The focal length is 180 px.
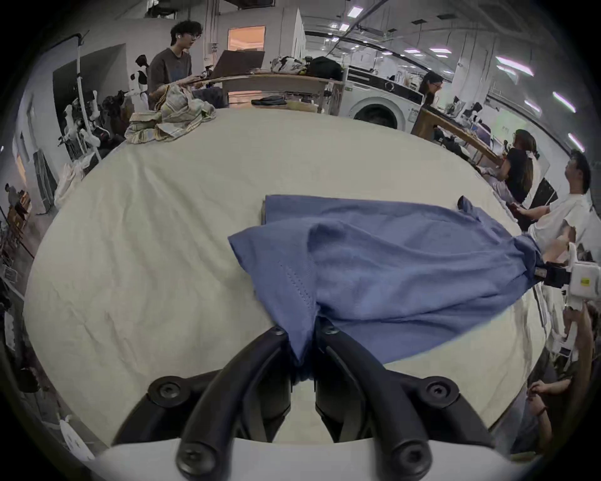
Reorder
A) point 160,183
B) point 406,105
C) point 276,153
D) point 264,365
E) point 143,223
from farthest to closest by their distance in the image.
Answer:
point 406,105, point 276,153, point 160,183, point 143,223, point 264,365

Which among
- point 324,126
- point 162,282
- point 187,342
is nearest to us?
point 187,342

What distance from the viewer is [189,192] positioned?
0.260 meters

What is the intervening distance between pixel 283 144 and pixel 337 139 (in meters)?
0.185

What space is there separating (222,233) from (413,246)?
0.833ft

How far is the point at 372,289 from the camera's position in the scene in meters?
0.162

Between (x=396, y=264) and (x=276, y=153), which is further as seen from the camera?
(x=276, y=153)

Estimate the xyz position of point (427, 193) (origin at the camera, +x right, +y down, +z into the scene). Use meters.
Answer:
(0.307, -0.116, 0.352)

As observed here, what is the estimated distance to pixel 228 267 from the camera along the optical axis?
0.193m

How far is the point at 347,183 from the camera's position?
1.035ft

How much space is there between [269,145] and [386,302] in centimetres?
40.5

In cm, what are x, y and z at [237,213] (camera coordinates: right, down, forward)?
(-8.9, -3.9, 24.1)

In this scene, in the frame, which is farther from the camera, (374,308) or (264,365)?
(374,308)

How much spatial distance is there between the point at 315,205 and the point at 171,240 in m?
0.203

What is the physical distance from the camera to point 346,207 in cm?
24.0

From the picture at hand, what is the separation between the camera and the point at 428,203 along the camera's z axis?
0.326 meters

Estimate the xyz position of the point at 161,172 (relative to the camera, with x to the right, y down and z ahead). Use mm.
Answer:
(-302, -148, 291)

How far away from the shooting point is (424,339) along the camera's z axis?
144 millimetres

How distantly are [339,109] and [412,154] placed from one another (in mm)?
758

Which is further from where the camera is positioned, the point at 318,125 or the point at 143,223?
the point at 318,125

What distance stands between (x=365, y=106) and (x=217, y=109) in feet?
3.071

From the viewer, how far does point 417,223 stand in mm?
234

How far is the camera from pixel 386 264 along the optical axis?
188mm
